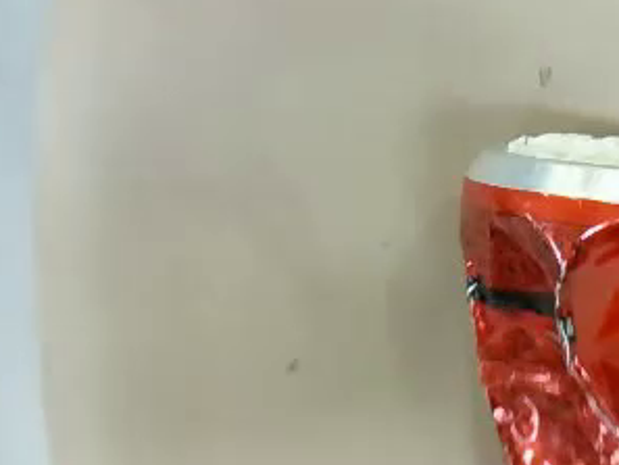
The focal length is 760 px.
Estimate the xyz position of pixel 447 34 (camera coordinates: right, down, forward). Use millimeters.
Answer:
(31, -47, 171)

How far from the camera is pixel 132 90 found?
18.8cm

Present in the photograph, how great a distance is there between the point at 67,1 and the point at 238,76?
0.174 ft

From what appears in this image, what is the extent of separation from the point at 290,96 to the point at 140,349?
0.080 m

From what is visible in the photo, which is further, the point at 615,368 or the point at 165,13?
the point at 165,13

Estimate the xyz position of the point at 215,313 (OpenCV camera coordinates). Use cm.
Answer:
(-2.5, 2.1, 19.7)

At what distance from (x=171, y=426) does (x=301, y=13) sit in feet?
0.382

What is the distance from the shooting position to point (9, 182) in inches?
45.71

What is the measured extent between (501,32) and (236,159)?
71 millimetres

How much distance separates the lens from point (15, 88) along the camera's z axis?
3.676 feet

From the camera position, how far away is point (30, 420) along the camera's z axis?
1.258 meters

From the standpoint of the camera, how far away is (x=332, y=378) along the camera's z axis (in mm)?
195

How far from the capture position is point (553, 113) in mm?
170

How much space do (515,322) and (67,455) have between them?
0.477 feet

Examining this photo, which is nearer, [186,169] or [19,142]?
[186,169]

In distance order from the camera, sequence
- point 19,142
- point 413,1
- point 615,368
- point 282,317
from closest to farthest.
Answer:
point 615,368, point 413,1, point 282,317, point 19,142

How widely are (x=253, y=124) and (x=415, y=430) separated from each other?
90 mm

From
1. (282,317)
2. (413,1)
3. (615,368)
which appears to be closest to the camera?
(615,368)

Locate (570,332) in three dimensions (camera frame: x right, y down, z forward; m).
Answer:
(0.049, 0.019, 0.136)

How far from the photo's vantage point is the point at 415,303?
186 millimetres

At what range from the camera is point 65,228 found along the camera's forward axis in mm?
200

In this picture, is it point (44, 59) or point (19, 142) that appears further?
point (19, 142)

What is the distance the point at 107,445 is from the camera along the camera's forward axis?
213 millimetres
